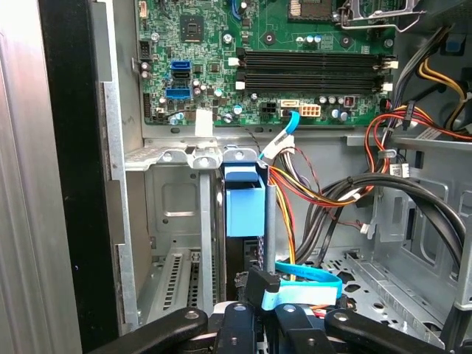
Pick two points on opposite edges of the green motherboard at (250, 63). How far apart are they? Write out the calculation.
Real span ≈ 21.6 cm
Endpoints: (141, 63), (371, 63)
Apparent span = 371 - 141 = 230 px
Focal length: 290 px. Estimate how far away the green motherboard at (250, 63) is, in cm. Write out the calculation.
Depth = focal length × real span / apparent span = 290 × 21.6 / 230 = 27.2 cm
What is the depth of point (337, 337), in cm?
10.4
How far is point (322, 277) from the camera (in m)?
0.192
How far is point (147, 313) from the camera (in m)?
0.212
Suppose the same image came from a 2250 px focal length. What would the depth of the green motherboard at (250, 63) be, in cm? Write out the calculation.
Depth = focal length × real span / apparent span = 2250 × 21.6 / 230 = 211.3 cm
